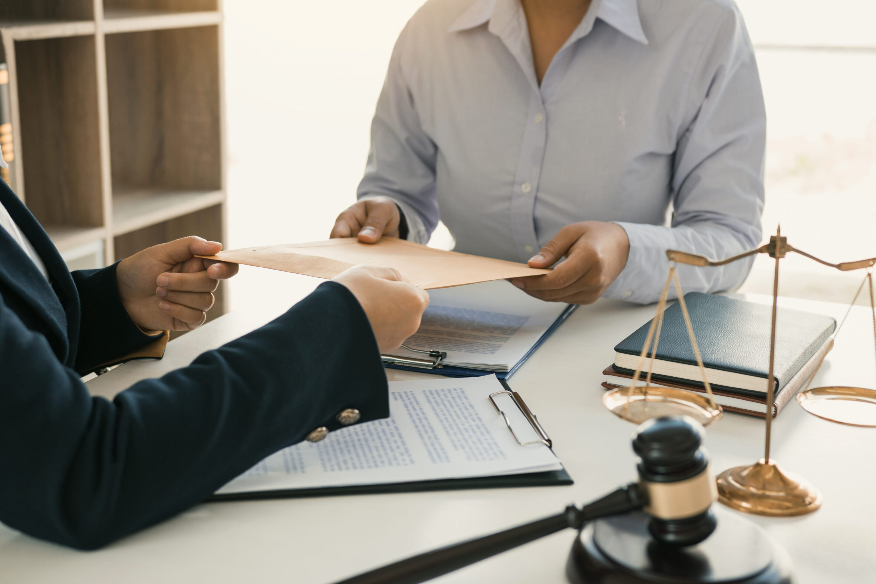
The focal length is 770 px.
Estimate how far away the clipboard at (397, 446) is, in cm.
73.6
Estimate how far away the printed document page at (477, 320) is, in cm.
118.7
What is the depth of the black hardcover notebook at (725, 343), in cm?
96.7
